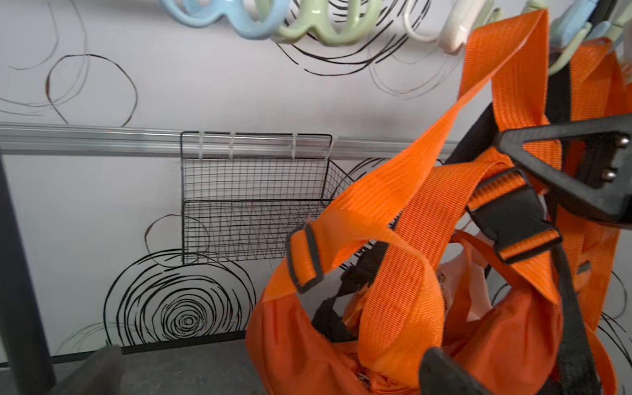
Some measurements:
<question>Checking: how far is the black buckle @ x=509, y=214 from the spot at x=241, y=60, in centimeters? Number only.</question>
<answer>40.3</answer>
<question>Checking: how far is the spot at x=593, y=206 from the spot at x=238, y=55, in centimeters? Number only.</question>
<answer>43.8</answer>
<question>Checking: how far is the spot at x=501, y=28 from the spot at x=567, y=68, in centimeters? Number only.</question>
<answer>8.0</answer>
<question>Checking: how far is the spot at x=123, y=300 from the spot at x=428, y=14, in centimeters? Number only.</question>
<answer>76.3</answer>
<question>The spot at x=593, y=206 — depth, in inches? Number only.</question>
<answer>8.9</answer>
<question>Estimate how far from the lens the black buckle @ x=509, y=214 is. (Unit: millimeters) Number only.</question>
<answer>245</answer>
